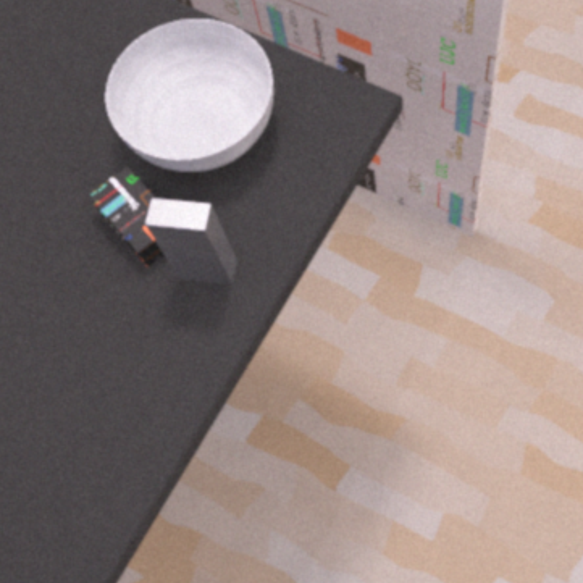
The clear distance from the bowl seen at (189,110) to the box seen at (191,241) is 6.9 centimeters.
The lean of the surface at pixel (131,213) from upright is 90°.
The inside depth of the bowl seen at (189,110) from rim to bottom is 6.5 centimeters.
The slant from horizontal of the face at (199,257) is 90°.
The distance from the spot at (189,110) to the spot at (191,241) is 22.1 centimeters.
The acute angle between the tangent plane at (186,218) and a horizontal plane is 1°.
